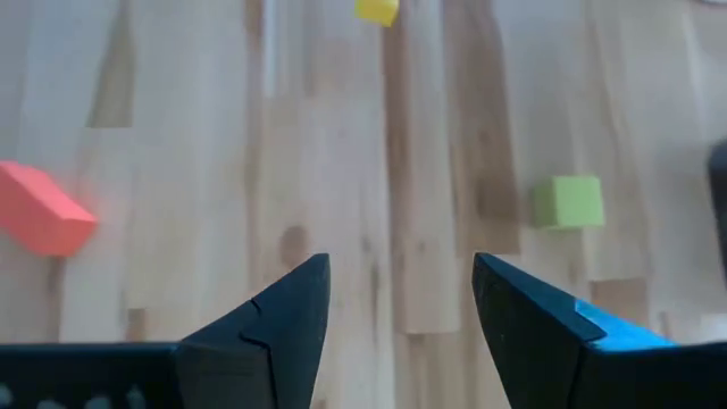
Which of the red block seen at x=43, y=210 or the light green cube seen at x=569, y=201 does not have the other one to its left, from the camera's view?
The red block.

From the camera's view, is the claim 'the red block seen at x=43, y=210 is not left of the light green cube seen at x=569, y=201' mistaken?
Yes.

